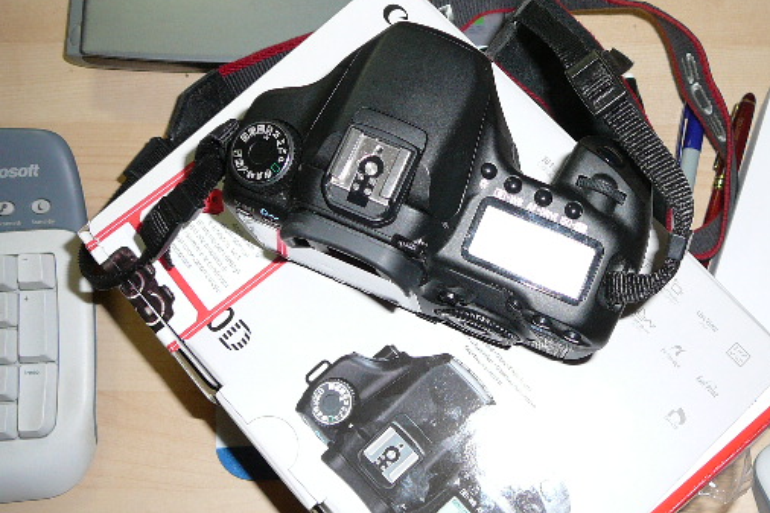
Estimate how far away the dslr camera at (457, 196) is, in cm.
35.9
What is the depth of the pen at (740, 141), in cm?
55.5
